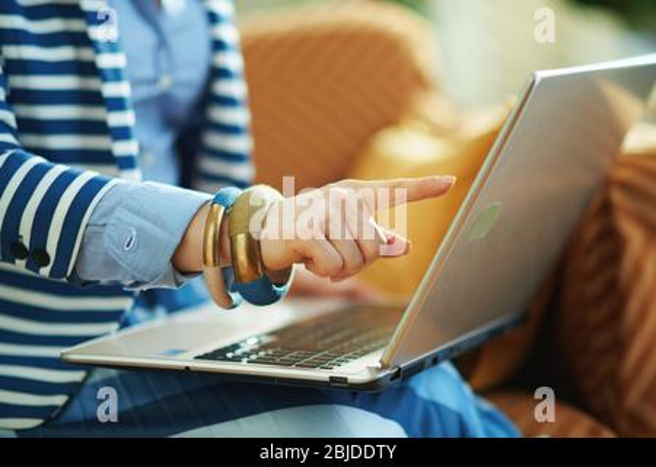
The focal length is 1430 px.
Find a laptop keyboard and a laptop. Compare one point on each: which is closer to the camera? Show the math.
Laptop keyboard: pixel (315, 340), depth ≈ 126.5 cm
Laptop: pixel (459, 269), depth ≈ 112.3 cm
Depths: 112.3 < 126.5
Closer to the camera: laptop
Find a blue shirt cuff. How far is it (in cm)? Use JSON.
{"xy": [137, 235], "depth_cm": 110.5}
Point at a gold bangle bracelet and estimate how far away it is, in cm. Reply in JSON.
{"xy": [215, 259], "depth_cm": 109.1}
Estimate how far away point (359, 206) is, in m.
1.050
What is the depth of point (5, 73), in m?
1.209
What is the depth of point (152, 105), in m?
1.360
